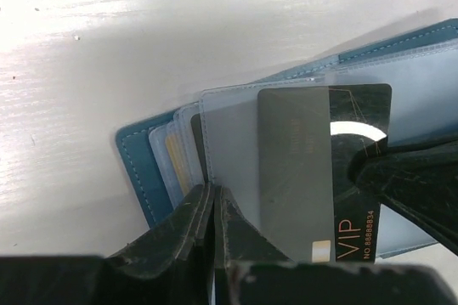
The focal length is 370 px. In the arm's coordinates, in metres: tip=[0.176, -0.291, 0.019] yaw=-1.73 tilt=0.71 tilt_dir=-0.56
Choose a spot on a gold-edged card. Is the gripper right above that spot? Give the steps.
Gold-edged card: pixel (173, 160)
Where the gripper would land: (206, 183)
Offset right in the picture ≈ -0.015 m
Offset up in the picture ≈ 0.013 m
Picture right, in the arm's axes = (cos(yaw), sin(yaw)) = (cos(-1.73), sin(-1.73)) = (-0.159, -0.987)
Picture up, in the arm's axes = (-sin(yaw), cos(yaw)) = (0.987, -0.159)
Move = offset right · picture right + offset up · picture up = -0.015 · (-0.159, -0.987) + 0.013 · (0.987, -0.159) = (0.015, 0.013) m
New position = tip + move = (0.176, -0.291) + (0.015, 0.013) = (0.191, -0.278) m
Length of the move = √(0.015² + 0.013²) = 0.01985 m
Lined up (within 0.02 m)? 0.01985 < 0.02, so yes
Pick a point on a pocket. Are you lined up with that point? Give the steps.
Pocket: pixel (426, 96)
Where the gripper would land: (206, 183)
Offset right in the picture ≈ 0.097 m
Offset up in the picture ≈ 0.036 m
Picture right, in the arm's axes = (cos(yaw), sin(yaw)) = (cos(-1.73), sin(-1.73)) = (-0.159, -0.987)
Picture up, in the arm's axes = (-sin(yaw), cos(yaw)) = (0.987, -0.159)
Move = offset right · picture right + offset up · picture up = 0.097 · (-0.159, -0.987) + 0.036 · (0.987, -0.159) = (0.020, -0.101) m
New position = tip + move = (0.176, -0.291) + (0.020, -0.101) = (0.196, -0.392) m
Length of the move = √(0.020² + (-0.101)²) = 0.103 m
Lined up (within 0.02 m)? 0.103 ≥ 0.02, so no
